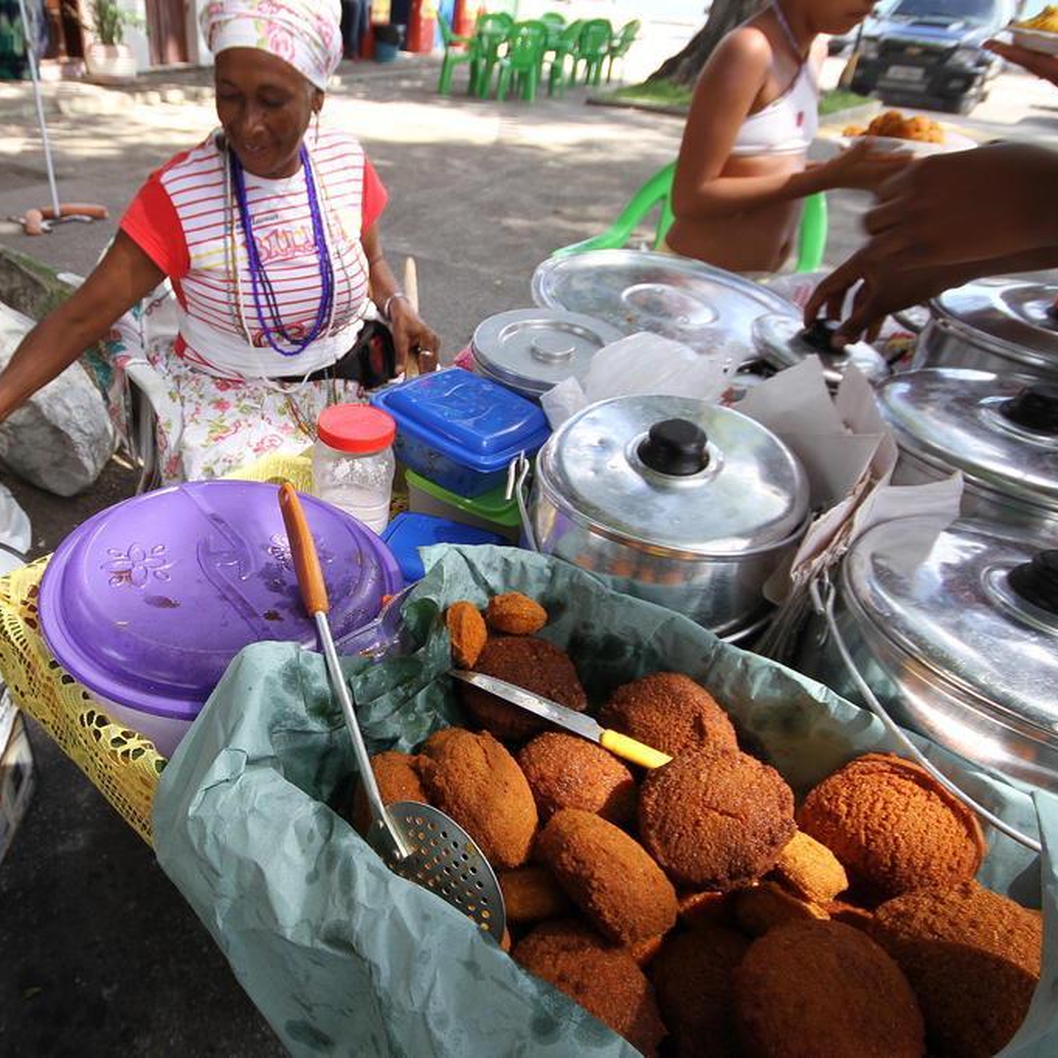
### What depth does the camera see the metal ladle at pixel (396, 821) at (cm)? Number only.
70.7

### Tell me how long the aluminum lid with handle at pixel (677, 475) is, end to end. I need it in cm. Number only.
24.3

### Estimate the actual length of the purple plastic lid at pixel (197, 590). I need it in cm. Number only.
32.8

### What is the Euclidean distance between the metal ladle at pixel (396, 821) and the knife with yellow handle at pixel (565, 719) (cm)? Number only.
15.7

